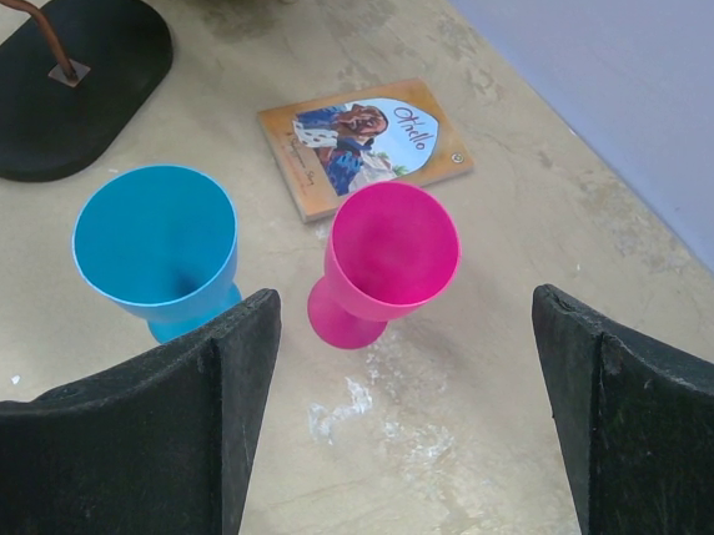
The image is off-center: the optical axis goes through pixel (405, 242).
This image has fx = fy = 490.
Q: What are the camera-frame x, y, z coordinates of the book, in mm? The axes are x right, y down, z forward.
A: -65, -103, 506
Q: How far is the pink plastic goblet from the closed-fingertip point along each camera axis (x right, y down, z forward)? Report x, y, z in mm, measured from the fingertips.
A: -9, -7, 226
